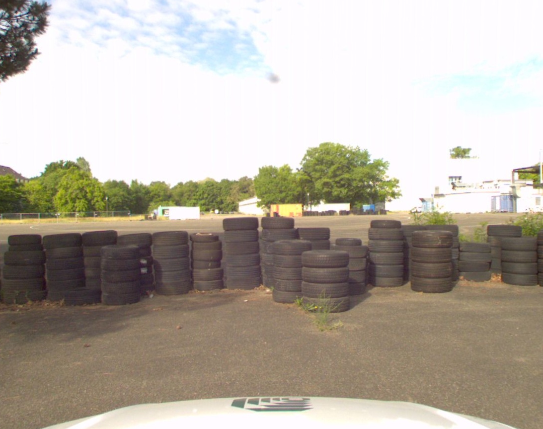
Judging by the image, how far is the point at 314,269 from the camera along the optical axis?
6739mm

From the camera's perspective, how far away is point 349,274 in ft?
26.4

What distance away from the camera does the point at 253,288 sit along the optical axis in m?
8.81

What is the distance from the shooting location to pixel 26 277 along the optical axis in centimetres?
827

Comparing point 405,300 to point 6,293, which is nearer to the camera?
point 405,300

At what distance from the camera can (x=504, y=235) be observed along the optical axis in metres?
9.73

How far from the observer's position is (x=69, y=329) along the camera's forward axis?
6163 mm

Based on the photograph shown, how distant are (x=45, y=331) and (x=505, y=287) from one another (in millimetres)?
7562

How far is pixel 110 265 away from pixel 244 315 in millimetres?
2519

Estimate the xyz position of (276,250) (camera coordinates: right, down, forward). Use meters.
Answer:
(0.08, 0.55, 7.51)

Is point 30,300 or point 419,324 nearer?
point 419,324

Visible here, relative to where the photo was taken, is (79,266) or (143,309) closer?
(143,309)

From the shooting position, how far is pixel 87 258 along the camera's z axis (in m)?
8.56

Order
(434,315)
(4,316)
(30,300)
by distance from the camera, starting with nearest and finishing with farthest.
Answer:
(434,315), (4,316), (30,300)

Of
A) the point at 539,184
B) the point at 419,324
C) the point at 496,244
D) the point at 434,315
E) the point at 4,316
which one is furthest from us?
the point at 539,184

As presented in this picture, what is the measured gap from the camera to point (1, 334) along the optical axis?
5.99 meters

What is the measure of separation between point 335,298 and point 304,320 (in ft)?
2.34

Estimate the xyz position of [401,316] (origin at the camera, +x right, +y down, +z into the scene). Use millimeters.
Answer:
(1702, 1329, 6391)

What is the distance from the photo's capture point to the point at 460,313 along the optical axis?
659 cm

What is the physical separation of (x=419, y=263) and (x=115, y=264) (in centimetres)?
508

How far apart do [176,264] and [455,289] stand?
16.1 ft

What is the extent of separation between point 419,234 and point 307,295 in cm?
261

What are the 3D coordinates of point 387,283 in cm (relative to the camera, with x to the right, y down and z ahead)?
(210, 124, 881)
